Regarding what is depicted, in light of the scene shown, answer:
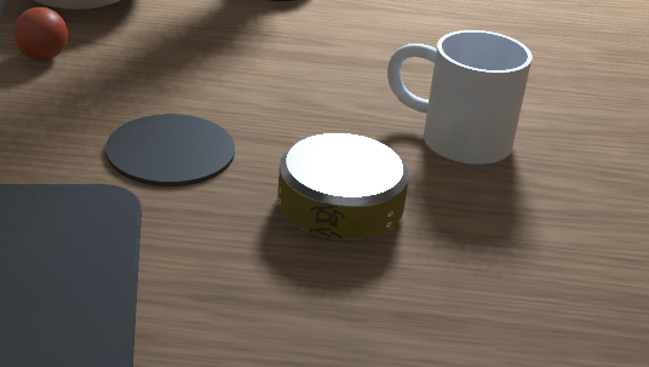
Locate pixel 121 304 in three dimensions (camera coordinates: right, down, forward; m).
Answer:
(-0.114, 0.068, 0.557)

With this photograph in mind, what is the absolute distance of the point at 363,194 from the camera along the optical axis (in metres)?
0.624

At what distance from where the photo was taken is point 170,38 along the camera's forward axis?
34.04 inches

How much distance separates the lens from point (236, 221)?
64.9cm

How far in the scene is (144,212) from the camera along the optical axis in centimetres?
64.8

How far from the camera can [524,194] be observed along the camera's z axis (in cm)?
70.2

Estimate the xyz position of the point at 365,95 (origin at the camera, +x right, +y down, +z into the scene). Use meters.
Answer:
(0.033, -0.072, 0.805)

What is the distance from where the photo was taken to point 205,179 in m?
0.684

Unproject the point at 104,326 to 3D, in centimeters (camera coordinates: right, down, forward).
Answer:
(-12.0, 7.8, 54.1)

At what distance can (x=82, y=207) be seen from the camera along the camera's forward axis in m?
0.631

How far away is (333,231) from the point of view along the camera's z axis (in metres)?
0.630

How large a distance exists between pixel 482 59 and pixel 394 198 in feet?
0.578

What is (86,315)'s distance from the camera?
54.7cm
